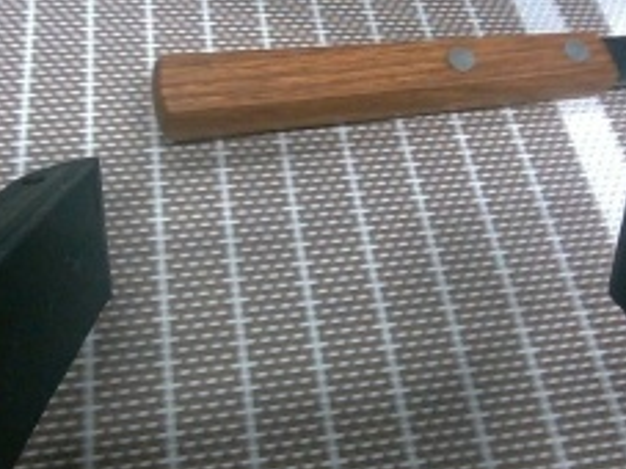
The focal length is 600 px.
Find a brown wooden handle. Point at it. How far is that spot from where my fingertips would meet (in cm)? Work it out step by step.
Where the fingertips would meet: pixel (357, 211), depth: about 11.4 cm
Brown wooden handle: pixel (227, 95), depth: about 11.3 cm
Forward = object depth - fingertip depth = 11.3 - 11.4 = -0.1 cm
Right of the fingertips: about -2.4 cm
Down from the fingertips: about -2.2 cm
Straight-line distance = sqrt(forward^2 + right^2 + down^2) = sqrt((-0.1)^2 + (-2.4)^2 + (-2.2)^2) = 3.3 cm
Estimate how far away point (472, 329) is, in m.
0.110
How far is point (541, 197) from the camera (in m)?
0.124
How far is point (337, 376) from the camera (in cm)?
10.3
